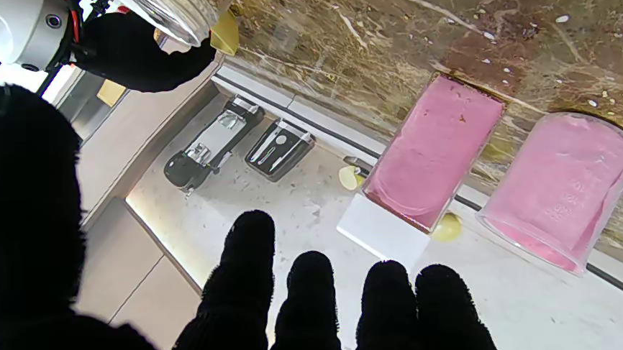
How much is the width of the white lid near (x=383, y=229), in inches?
1.2 in

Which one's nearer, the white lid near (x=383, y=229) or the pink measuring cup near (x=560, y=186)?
the pink measuring cup

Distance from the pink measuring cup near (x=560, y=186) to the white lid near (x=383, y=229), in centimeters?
10.3 cm

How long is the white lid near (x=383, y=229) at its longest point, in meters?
0.056 m

